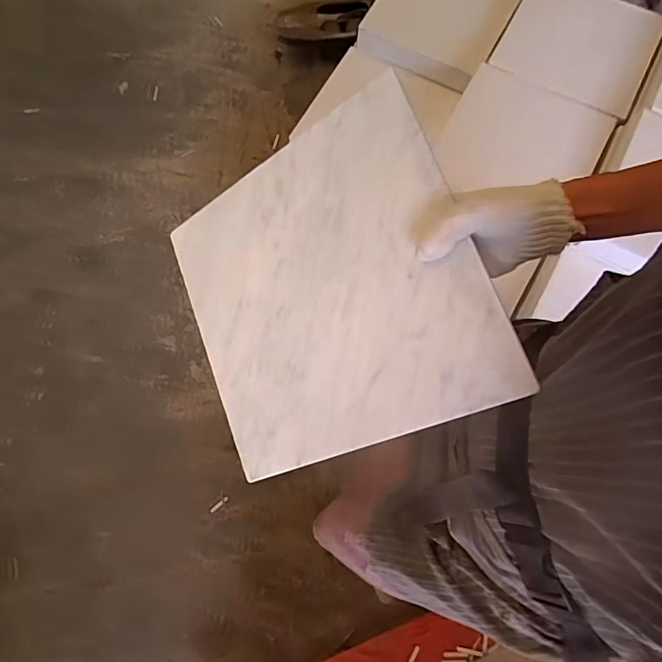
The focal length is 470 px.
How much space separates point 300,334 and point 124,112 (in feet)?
4.826

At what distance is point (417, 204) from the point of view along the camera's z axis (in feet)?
1.371

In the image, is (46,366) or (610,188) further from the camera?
(46,366)

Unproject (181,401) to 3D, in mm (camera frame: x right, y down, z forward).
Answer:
(-428, 202, 1315)

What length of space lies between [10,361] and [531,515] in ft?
4.748

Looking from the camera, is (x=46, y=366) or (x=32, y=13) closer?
(x=46, y=366)

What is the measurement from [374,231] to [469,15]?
1.113m

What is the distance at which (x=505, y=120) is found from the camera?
3.477 feet

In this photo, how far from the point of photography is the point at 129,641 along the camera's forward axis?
1.180 meters

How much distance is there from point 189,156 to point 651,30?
1.232 meters

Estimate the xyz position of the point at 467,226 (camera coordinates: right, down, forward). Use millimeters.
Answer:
(108, -83, 384)

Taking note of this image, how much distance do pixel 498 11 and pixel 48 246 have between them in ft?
4.701

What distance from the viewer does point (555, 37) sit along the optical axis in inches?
42.38

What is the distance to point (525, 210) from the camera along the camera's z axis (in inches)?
14.87

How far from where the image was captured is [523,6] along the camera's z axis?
1.078 m

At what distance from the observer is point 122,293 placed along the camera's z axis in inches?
55.42

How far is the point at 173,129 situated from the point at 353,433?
144.5 cm

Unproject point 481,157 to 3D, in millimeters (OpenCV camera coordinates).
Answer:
(330, -383, 1063)

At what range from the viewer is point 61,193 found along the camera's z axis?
1.446 meters

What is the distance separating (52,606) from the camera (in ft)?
3.917

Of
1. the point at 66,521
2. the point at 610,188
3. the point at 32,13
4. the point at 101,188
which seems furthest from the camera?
the point at 32,13

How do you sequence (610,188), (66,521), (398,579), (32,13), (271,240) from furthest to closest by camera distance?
(32,13)
(66,521)
(398,579)
(271,240)
(610,188)

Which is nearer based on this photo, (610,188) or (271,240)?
(610,188)
